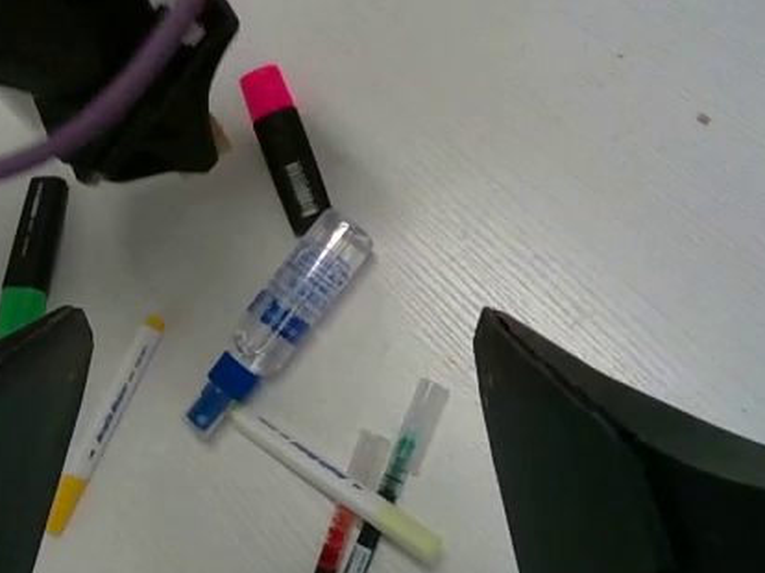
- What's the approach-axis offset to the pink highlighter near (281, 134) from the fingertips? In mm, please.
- 225 mm.
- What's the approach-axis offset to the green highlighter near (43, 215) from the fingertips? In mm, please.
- 202 mm.
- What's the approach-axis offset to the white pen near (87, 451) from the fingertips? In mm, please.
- 73 mm.
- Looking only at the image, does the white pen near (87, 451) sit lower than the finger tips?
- Yes.
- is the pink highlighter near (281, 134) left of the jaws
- Yes.
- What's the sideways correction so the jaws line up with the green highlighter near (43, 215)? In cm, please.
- Left: 15.5 cm.
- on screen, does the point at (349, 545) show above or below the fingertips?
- Below.
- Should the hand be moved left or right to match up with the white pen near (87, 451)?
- Left.
